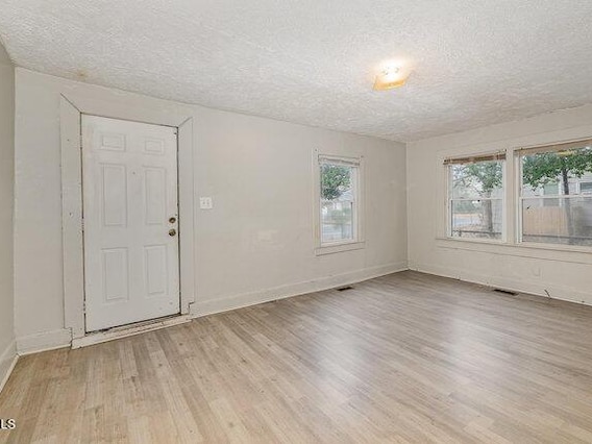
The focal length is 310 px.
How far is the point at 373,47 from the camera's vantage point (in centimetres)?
226

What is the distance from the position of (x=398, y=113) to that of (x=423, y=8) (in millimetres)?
2105

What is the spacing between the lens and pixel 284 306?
3.85 meters

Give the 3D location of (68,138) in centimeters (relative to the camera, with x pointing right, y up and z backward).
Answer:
(-206, 76, -291)

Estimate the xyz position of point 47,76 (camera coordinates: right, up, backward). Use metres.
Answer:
(-2.19, 1.29, -2.84)

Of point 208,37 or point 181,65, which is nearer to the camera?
point 208,37

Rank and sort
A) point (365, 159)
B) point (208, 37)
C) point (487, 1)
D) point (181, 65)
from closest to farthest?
point (487, 1)
point (208, 37)
point (181, 65)
point (365, 159)

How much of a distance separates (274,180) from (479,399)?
10.4 feet

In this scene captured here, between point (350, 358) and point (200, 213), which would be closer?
point (350, 358)

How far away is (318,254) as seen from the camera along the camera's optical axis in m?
4.59

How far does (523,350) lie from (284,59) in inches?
123

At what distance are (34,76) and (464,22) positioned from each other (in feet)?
11.3

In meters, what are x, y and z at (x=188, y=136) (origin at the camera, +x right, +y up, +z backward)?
(-1.19, 0.96, -3.50)

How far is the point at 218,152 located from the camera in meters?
3.71

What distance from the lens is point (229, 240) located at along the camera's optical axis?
382cm

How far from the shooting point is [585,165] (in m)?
3.64

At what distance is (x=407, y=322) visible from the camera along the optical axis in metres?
3.22

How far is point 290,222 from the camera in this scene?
14.1ft

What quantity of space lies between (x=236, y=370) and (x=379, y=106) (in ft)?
10.3

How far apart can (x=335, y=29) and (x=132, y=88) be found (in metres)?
2.11

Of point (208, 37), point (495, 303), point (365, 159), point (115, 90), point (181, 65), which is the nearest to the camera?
point (208, 37)

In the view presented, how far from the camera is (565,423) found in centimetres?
166

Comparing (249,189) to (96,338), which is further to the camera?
(249,189)
